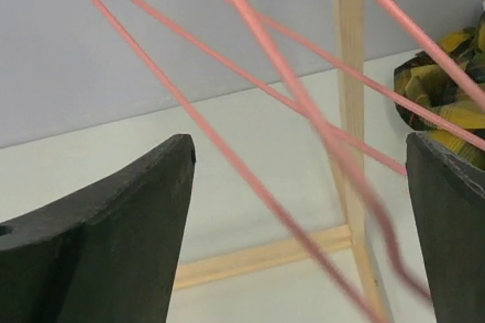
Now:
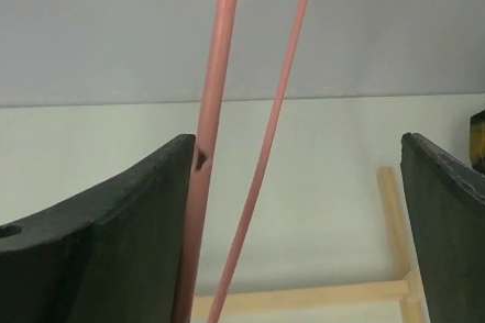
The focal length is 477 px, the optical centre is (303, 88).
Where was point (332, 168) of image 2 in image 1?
[281, 140]
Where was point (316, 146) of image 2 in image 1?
[265, 125]
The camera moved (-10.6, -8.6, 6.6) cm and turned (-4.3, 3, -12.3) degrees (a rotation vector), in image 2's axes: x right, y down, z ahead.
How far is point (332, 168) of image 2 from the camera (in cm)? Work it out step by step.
In image 1: (281, 140)
Lens distortion: small
With the camera's turn undone = (281, 140) rotated by (4.3, -3, 12.3) degrees = (249, 96)
Shift in x = 249 − 332 = -83 px
Pixels from centre = 249 − 303 = -54 px
Depth = (focal length × move right − pixels from centre × move ahead) / shift = (477 × (-10.6) − (-54) × 6.6) / (-83) = (-5056.2 − (-356.4)) / (-83) = -4699.8 / (-83) = 56.6 cm
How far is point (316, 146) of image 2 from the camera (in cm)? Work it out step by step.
In image 1: (265, 125)
Lens distortion: small
With the camera's turn undone = (265, 125) rotated by (4.3, -3, 12.3) degrees = (237, 78)
Shift in x = 237 − 316 = -79 px
Pixels from centre = 237 − 303 = -66 px
Depth = (focal length × move right − pixels from centre × move ahead) / shift = (477 × (-10.6) − (-66) × 6.6) / (-79) = (-5056.2 − (-435.6)) / (-79) = -4620.6 / (-79) = 58.5 cm
